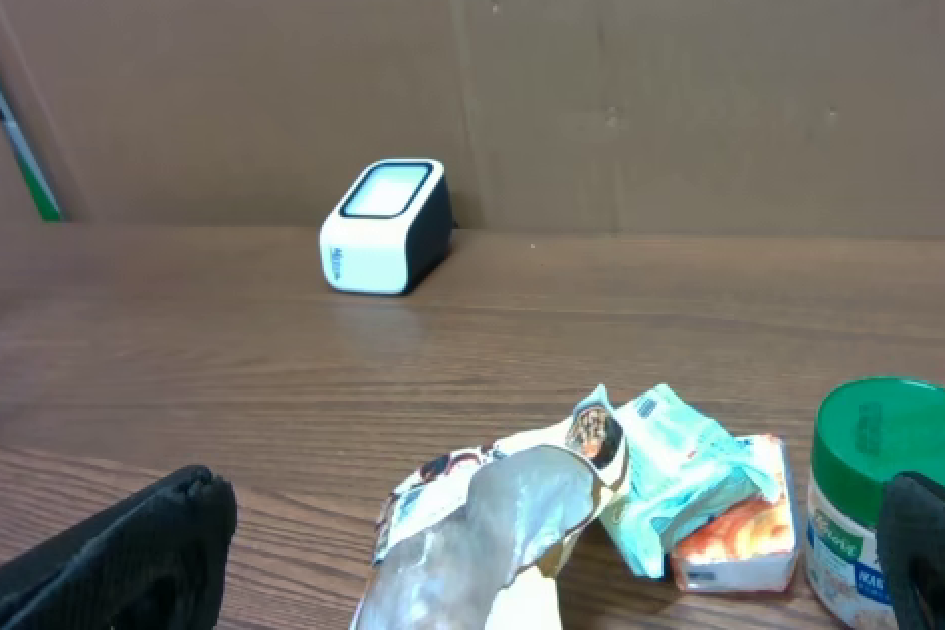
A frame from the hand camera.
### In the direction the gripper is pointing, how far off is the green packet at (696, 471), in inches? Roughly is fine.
approx. 6 in

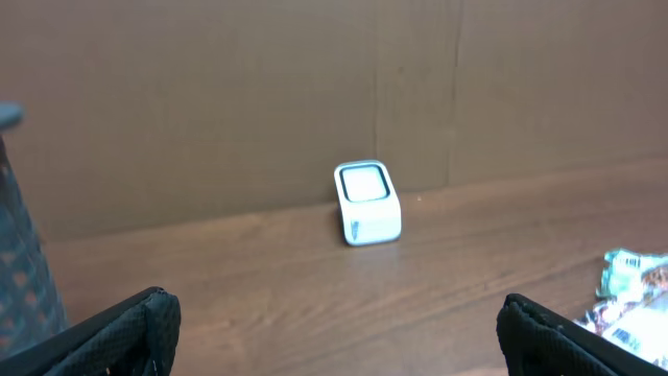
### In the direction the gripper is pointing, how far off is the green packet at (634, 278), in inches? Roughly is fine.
approx. 9 in

